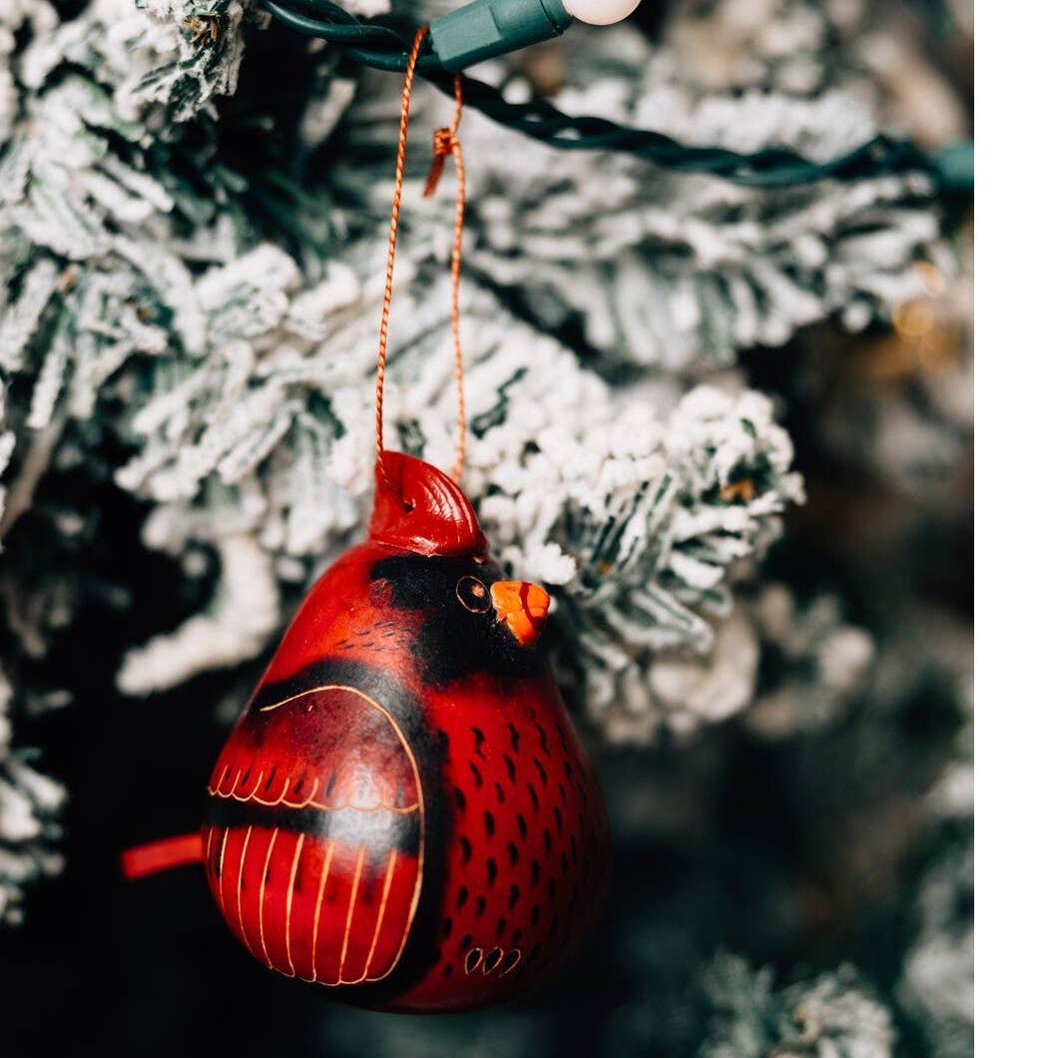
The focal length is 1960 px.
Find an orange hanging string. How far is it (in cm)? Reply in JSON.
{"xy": [393, 232], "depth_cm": 25.9}
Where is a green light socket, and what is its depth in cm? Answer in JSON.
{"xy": [503, 18], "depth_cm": 25.7}
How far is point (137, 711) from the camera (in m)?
0.310
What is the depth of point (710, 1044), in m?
0.326
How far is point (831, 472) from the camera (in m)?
0.327
